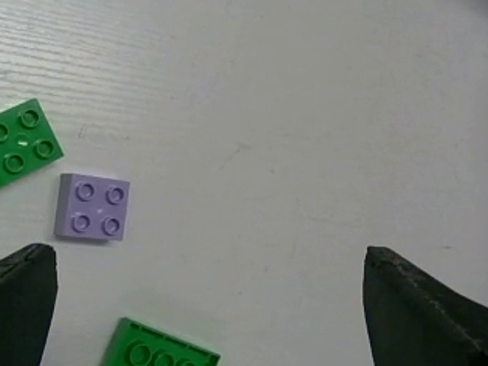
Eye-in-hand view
**If this image were split down the middle into two tiles, which tile would hold the square dark green brick at (0, 149), left or right?**
left

**If you're looking at the square dark green brick at (0, 149) in the image and want to look at the light purple brick at (90, 200) next, which way do you shift your gaze, right or left?**
right

**Which edge of the photo, right or left, is the light purple brick at (90, 200) farther from?**
right

